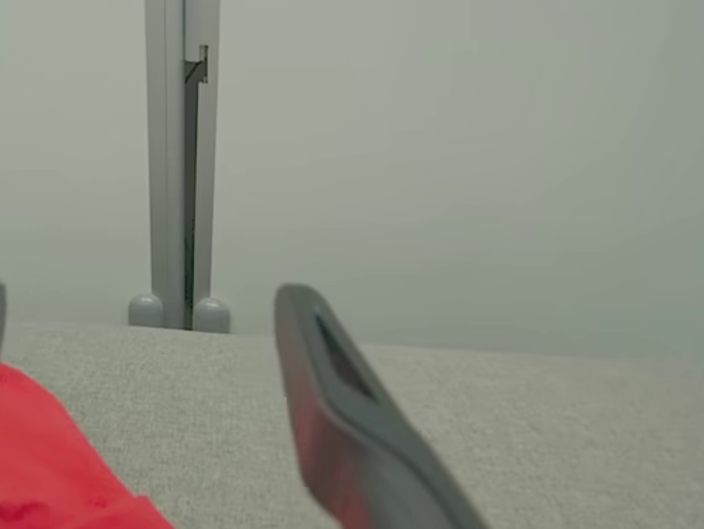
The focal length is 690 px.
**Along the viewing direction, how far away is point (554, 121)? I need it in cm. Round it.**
approx. 67 centimeters

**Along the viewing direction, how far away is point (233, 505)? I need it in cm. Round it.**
approx. 28 centimeters

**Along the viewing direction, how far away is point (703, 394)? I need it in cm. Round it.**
approx. 44 centimeters

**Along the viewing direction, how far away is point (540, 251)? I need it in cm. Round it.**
approx. 72 centimeters

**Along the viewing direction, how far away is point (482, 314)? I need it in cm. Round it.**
approx. 75 centimeters

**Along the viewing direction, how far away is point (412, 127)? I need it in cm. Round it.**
approx. 66 centimeters

